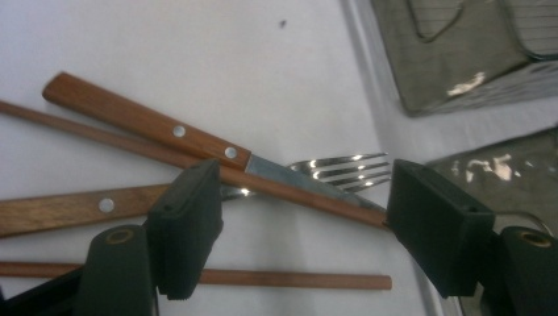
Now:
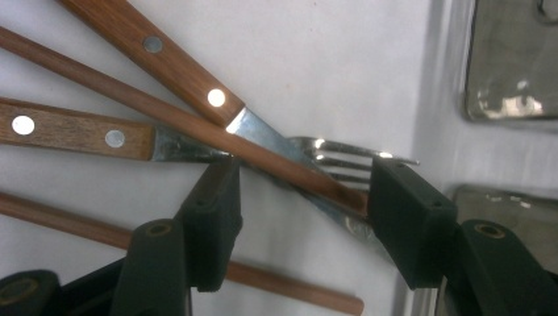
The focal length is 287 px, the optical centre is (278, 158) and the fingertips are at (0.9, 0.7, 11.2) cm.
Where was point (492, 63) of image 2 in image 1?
[410, 75]
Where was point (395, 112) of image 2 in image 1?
[358, 125]
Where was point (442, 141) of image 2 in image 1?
[400, 136]
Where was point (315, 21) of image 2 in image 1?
[280, 83]
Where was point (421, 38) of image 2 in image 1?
[356, 72]
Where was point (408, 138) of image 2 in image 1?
[375, 141]
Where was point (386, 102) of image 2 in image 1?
[348, 121]
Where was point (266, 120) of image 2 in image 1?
[269, 159]
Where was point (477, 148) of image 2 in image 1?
[426, 134]
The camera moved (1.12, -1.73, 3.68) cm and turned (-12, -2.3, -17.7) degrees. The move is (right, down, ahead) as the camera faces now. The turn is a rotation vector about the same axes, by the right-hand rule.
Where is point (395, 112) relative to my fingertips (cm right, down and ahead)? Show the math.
Match in image 1: (358, 125)
Lens distortion: small
Without the rotation = (358, 125) rotated by (12, 2.3, 17.7) degrees = (390, 92)
Disparity in y = 92 - 112 = -20 px
Pixels from centre = 92 - 158 = -66 px
Depth = (focal length * move down - pixels from centre * move ahead) / disparity = (287 * (-1.73) - (-66) * 3.68) / (-20) = (-496.51 - (-242.88)) / (-20) = -253.63 / (-20) = 12.7 cm
Right of the camera = (x - centre x) * depth / focal length = (395 - 278) * 12.7 / 287 = 5.2 cm
Down from the camera = (y - centre y) * depth / focal length = (112 - 158) * 12.7 / 287 = -2.0 cm
Offset = (right, down, depth) - fingertips = (5.2, -2.0, 12.7) - (0.9, 0.7, 11.2) = (4.3, -2.7, 1.5) cm
Between the fingers? no
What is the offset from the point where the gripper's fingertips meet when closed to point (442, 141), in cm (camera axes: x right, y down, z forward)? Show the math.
Match in image 1: (400, 136)
Lens distortion: small
Without the rotation = (400, 136) rotated by (12, 2.3, 17.7) degrees = (427, 116)
Disparity in y = 116 - 141 = -25 px
Pixels from centre = 116 - 158 = -42 px
Depth = (focal length * move down - pixels from centre * move ahead) / disparity = (287 * (-1.73) - (-42) * 3.68) / (-25) = (-496.51 - (-154.56)) / (-25) = -341.95 / (-25) = 13.7 cm
Right of the camera = (x - centre x) * depth / focal length = (442 - 278) * 13.7 / 287 = 7.8 cm
Down from the camera = (y - centre y) * depth / focal length = (141 - 158) * 13.7 / 287 = -0.8 cm
Offset = (right, down, depth) - fingertips = (7.8, -0.8, 13.7) - (0.9, 0.7, 11.2) = (6.9, -1.5, 2.5) cm
Between the fingers? no
